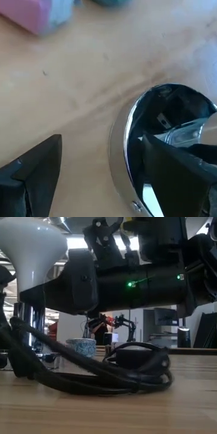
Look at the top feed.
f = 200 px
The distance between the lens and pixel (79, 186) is thirteen centimetres.
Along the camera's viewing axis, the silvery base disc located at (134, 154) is fourteen centimetres out.
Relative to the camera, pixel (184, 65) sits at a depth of twenty-one centimetres.
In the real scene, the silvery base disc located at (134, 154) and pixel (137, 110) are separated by three centimetres, point to point.
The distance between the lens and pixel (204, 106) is sixteen centimetres.
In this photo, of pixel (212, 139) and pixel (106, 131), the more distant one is pixel (106, 131).
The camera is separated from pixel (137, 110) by fourteen centimetres.
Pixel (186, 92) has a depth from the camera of sixteen centimetres.
